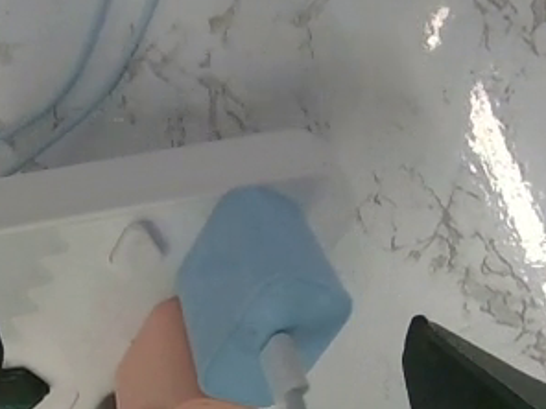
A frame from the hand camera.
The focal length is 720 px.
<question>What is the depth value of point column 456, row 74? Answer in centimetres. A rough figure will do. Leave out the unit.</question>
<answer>23</answer>
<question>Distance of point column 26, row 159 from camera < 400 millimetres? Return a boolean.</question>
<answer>true</answer>
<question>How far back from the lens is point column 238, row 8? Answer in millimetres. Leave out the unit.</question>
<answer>232</answer>
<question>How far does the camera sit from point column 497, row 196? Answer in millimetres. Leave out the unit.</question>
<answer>239</answer>
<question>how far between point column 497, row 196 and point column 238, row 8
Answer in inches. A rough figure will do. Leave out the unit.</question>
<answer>4</answer>
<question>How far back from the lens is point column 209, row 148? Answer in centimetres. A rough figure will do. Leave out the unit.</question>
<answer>20</answer>
